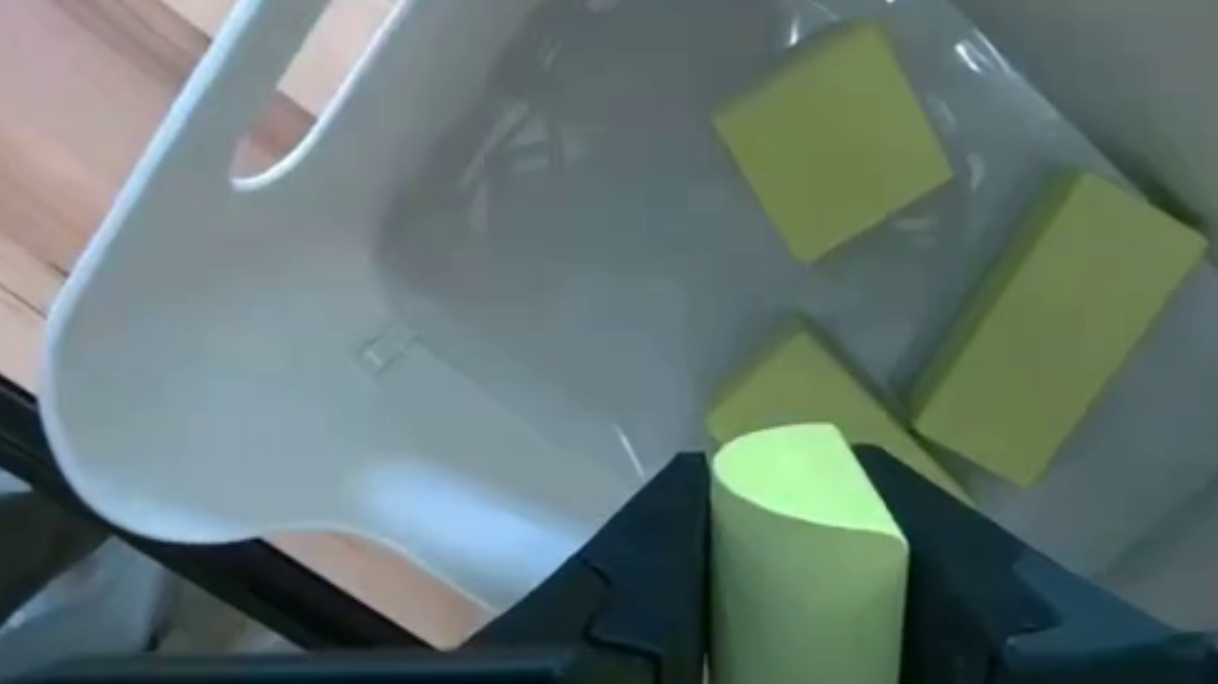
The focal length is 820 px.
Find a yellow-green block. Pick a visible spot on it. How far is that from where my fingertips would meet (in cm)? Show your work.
Where the fingertips would meet: at (782, 484), depth ≈ 10.9 cm
Yellow-green block: at (827, 133), depth ≈ 14.3 cm
Forward = object depth - fingertip depth = 14.3 - 10.9 = 3.4 cm
Right of the fingertips ≈ 1.1 cm
Down from the fingertips ≈ -5.6 cm
Straight-line distance = sqrt(forward^2 + right^2 + down^2) = sqrt(3.4^2 + 1.1^2 + (-5.6)^2) = 6.6 cm
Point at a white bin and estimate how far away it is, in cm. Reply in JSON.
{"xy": [245, 428], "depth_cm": 12.9}
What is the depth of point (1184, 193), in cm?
15.4
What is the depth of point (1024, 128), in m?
0.167
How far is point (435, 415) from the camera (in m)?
0.180
